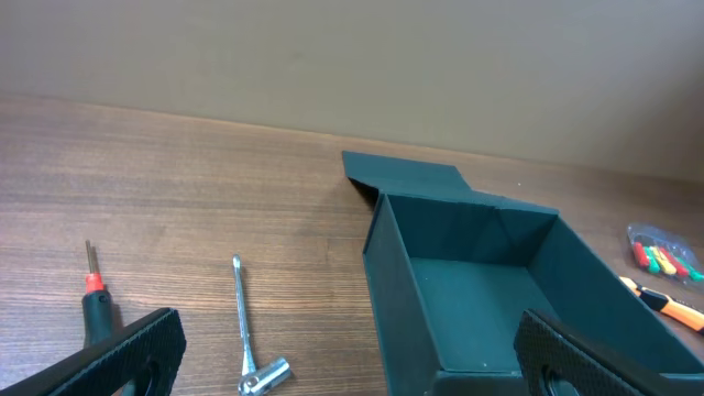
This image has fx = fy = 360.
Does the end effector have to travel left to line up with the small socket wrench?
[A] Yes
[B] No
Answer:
A
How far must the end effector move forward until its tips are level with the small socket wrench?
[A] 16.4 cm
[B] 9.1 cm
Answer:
B
